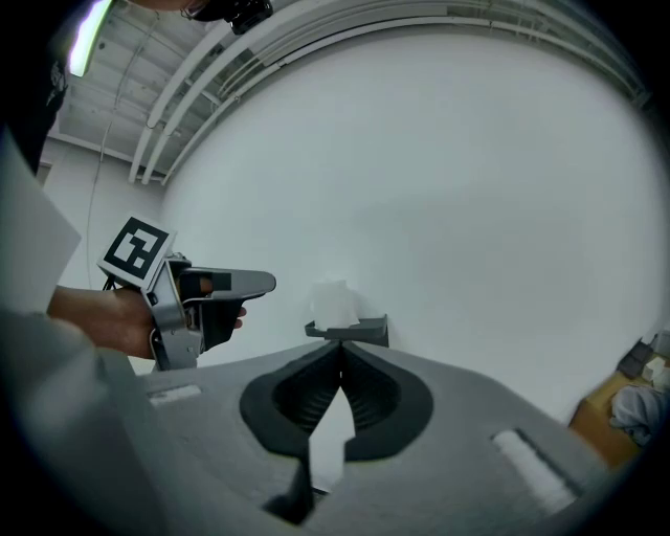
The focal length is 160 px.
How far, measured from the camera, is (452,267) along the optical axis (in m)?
0.30

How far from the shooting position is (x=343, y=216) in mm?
397

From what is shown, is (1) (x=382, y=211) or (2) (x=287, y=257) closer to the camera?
(1) (x=382, y=211)

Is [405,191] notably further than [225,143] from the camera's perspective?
No

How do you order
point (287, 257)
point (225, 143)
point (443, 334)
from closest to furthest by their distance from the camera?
1. point (443, 334)
2. point (287, 257)
3. point (225, 143)

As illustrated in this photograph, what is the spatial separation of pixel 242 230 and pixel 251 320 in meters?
0.34

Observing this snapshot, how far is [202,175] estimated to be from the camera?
31.49 inches

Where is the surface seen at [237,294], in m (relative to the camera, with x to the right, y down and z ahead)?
(-0.105, 0.031, 0.149)

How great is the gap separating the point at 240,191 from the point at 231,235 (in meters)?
0.19

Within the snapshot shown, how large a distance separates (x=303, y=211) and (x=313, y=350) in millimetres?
420

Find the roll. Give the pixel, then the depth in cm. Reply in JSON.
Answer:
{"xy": [336, 303], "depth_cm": 33.2}

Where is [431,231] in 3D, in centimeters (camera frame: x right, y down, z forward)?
(21.1, -7.5, 31.7)

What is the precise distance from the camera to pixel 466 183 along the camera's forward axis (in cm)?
28.7

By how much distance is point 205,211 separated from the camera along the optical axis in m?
0.70

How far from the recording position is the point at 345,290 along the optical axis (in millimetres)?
362

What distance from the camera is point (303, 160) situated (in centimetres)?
46.2

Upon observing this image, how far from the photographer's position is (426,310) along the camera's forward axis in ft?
1.02

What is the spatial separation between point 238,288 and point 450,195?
0.44m
